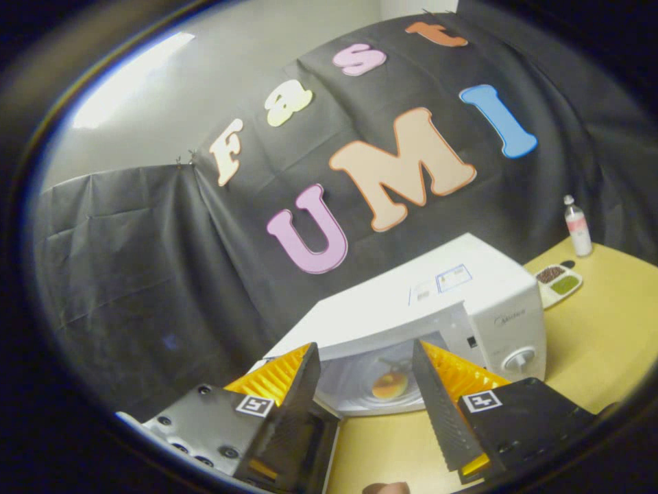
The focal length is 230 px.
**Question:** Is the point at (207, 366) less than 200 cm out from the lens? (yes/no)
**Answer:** Yes

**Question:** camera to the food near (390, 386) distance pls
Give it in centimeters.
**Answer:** 32.2 cm.

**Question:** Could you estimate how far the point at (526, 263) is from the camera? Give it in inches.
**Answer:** Depth: 18.5 in.

